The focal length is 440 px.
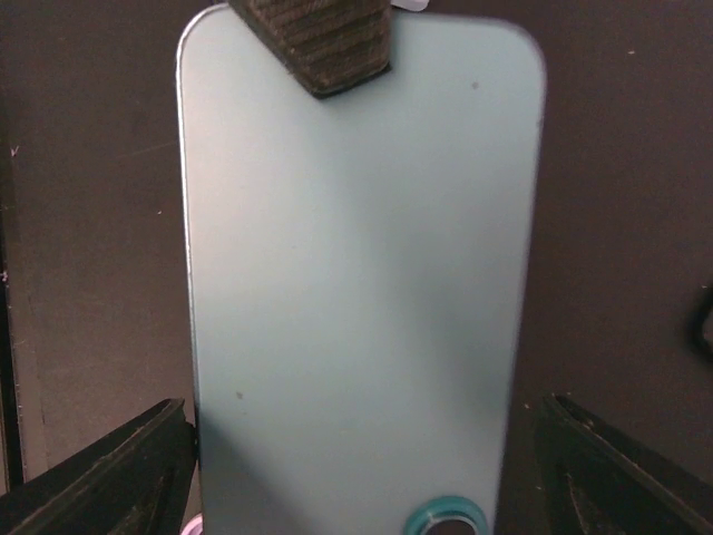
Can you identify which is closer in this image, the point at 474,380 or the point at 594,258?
the point at 474,380

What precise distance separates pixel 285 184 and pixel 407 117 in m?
0.026

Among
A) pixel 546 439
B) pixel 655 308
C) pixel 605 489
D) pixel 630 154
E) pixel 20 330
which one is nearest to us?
pixel 605 489

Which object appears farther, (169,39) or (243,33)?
(169,39)

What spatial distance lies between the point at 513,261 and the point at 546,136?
1.015 feet

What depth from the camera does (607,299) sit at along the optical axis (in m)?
0.313

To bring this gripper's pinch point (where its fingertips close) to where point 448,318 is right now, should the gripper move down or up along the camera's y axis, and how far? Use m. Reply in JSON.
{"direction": "up", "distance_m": 0.023}

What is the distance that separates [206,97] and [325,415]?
67 millimetres

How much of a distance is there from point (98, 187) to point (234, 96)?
0.239m

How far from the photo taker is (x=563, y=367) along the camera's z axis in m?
0.289

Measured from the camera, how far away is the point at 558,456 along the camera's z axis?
0.272 feet

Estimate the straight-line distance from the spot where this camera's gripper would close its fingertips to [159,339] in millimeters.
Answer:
191

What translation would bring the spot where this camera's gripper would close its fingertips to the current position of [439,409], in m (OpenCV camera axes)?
(0.017, -0.002, 0.002)

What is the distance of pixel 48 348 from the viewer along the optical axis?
237mm

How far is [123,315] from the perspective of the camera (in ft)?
0.820

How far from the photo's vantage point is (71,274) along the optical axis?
0.252 m

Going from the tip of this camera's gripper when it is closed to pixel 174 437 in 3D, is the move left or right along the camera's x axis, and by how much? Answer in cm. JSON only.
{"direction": "left", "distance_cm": 3.7}

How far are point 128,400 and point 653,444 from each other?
1.068ft

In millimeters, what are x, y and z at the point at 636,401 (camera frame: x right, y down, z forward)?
(192, 89, 290)

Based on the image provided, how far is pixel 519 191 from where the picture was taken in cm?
9.0

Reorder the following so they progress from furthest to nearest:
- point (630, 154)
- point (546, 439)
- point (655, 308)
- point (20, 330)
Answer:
1. point (630, 154)
2. point (655, 308)
3. point (20, 330)
4. point (546, 439)

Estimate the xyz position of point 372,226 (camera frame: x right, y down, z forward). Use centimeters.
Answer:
(0.4, -0.8, 8.7)

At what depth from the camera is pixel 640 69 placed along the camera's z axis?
15.97 inches

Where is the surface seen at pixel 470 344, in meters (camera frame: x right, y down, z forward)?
(0.026, 0.017, 0.095)

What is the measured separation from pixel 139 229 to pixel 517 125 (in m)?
0.245

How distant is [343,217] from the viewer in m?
0.086
